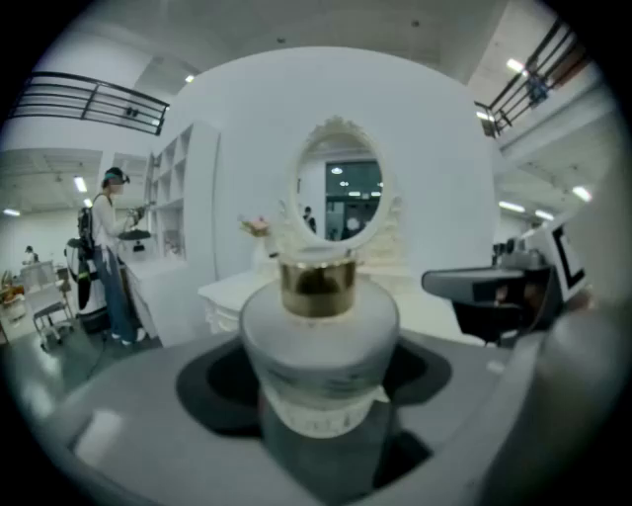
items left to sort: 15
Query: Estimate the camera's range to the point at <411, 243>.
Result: 61.4 cm
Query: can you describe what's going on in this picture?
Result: a bottle with a shiny cap is held up close to the camera, with a white vanity and an ornate mirror behind it. off to the left, a person wearing headgear and a backpack stands by some white shelves. there are railings up above on both sides and bright ceiling lights around the room.
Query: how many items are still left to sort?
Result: 15 items left
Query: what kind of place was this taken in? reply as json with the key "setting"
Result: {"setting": "large indoor room with white walls"}
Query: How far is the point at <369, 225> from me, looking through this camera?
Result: 67.1 cm
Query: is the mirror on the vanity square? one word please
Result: oval
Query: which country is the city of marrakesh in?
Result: marrakesh is in morocco.
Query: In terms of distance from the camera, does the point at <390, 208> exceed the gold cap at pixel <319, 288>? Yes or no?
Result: Yes
